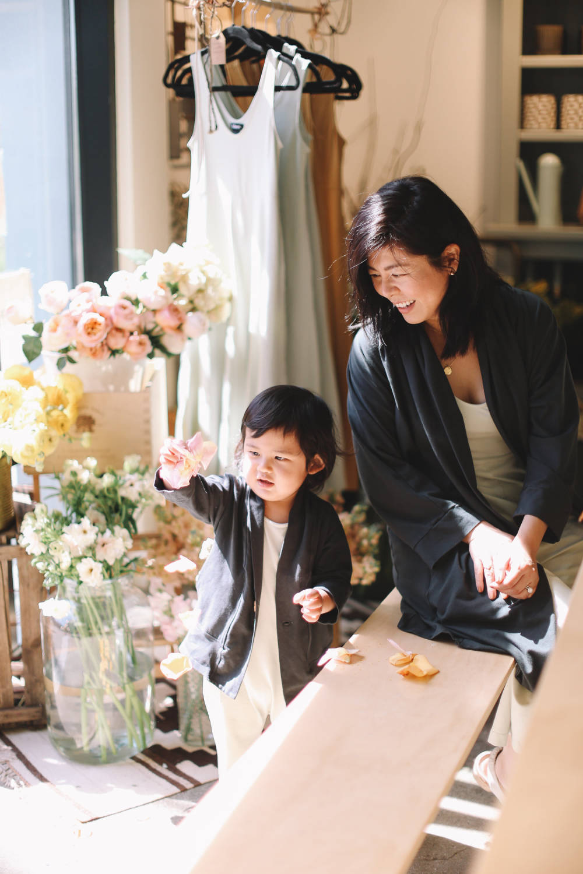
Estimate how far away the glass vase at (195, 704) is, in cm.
206.4
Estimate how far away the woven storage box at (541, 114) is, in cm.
318.8
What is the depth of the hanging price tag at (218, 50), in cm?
199.6
